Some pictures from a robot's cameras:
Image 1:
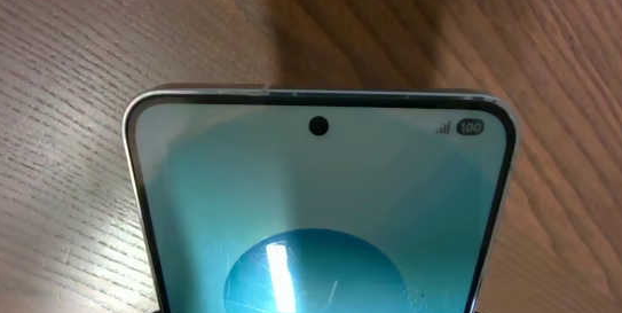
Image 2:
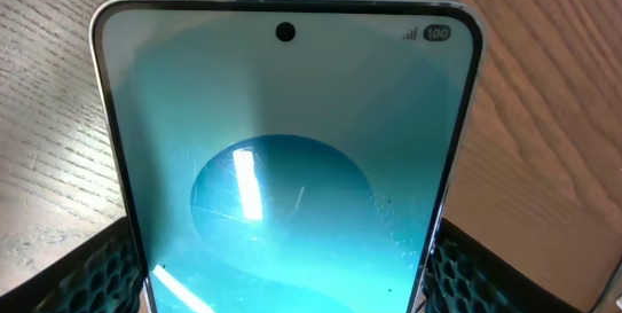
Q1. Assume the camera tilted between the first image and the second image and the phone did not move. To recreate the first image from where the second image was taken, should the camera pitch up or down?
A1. up

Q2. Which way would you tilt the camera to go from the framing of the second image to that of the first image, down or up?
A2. up

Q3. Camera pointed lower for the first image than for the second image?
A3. no

